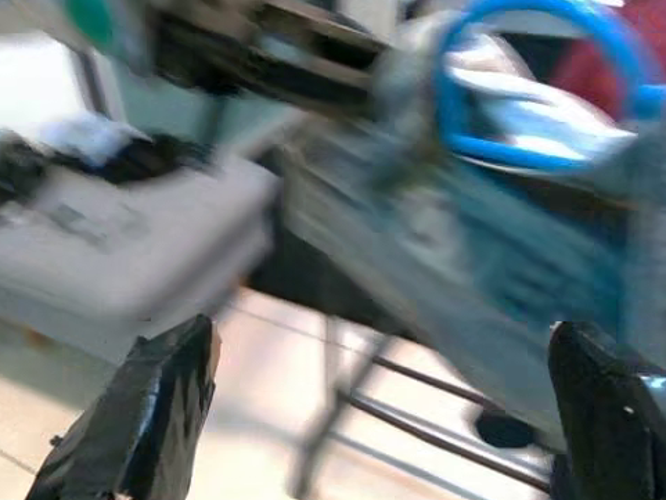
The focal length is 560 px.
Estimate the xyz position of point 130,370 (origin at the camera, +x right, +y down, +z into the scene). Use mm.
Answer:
(-31, 19, 85)

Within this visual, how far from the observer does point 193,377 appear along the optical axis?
8.8 centimetres

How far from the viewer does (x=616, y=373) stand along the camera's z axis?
8.2 centimetres

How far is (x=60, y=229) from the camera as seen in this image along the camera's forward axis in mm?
943

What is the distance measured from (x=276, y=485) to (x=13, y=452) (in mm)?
457

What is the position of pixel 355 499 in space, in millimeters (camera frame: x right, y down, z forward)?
(36, 400, 883)

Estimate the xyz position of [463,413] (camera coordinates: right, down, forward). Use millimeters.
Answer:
(236, 295, 1001)

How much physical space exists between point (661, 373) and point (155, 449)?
71 mm

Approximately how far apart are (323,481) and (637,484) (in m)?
0.91

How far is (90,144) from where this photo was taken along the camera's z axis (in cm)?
109.3

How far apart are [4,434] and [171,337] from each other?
1.07 m

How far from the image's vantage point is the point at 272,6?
0.23m

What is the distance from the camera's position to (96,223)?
956 millimetres

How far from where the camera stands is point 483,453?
926 mm

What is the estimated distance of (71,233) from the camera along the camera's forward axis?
0.94 m

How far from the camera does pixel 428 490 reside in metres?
0.89
